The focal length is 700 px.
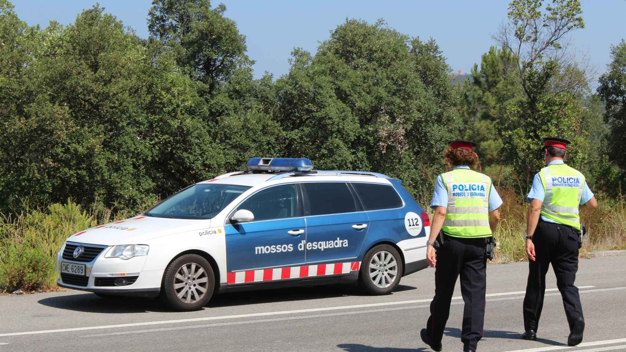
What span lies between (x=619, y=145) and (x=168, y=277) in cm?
4621

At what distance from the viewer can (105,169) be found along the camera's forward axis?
108ft

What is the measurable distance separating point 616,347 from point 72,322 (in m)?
5.28

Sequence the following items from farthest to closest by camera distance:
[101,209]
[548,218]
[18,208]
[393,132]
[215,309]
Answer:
[393,132] → [18,208] → [101,209] → [215,309] → [548,218]

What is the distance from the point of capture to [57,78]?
105 feet

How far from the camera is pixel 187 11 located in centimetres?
4356

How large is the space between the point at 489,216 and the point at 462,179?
0.45 metres

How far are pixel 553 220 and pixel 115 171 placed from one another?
30.7 meters

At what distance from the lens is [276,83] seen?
141 feet

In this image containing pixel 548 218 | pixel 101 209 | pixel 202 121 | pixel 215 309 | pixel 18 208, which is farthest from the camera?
pixel 202 121

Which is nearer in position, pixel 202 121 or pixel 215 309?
pixel 215 309

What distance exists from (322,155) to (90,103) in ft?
49.7

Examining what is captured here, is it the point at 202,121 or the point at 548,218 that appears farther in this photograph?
the point at 202,121

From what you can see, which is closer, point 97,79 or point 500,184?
point 500,184

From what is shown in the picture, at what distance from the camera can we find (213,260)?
8039 mm

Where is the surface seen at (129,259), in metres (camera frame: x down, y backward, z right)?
(0.90, -7.57, -1.99)

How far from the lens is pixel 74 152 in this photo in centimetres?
3234

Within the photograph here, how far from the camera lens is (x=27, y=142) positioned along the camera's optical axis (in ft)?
105

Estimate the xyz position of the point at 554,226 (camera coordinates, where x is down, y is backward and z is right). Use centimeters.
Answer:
(45, -621, 215)

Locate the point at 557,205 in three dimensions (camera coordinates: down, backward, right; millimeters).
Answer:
(268, -6234, 2189)

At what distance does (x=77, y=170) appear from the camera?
32.7 meters

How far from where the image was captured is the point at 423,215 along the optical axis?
9828 millimetres

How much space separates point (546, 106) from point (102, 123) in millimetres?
21229
